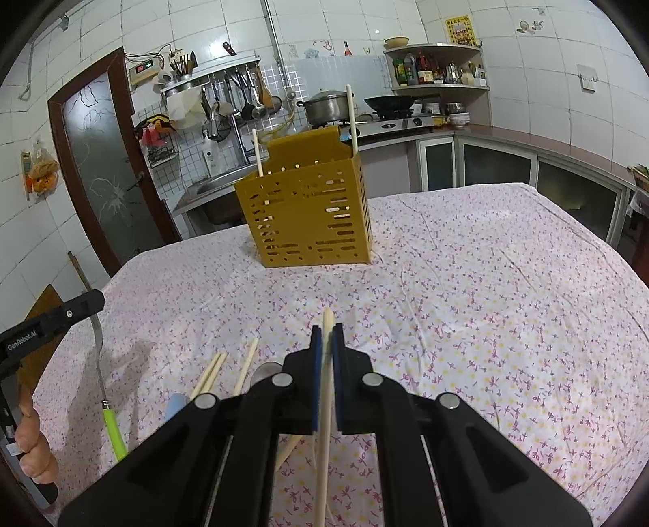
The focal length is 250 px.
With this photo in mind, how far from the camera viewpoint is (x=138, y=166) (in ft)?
3.566

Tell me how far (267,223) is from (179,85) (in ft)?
4.263

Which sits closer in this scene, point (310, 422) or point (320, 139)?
point (310, 422)

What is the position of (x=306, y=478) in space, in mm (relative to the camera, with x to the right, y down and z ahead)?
(-13, 141, 121)

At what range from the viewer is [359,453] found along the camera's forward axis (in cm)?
13.1

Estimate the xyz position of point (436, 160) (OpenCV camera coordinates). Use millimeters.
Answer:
(623, -595, 1214)

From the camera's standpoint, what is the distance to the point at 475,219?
1.080 feet

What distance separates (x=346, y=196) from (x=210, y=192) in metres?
0.809

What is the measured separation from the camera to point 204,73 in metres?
0.927

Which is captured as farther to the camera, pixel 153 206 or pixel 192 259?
pixel 153 206

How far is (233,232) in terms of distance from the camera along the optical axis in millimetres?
480

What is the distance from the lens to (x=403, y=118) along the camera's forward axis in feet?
3.832

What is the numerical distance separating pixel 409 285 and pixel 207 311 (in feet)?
0.814

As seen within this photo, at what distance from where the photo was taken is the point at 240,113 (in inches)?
44.11

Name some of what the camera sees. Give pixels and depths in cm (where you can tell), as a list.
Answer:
- wooden chopstick (325, 389)
- flowered tablecloth (466, 304): 21.2 cm

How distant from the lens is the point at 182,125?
3.256 feet

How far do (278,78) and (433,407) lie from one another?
163.4cm

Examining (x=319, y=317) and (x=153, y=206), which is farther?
(x=153, y=206)
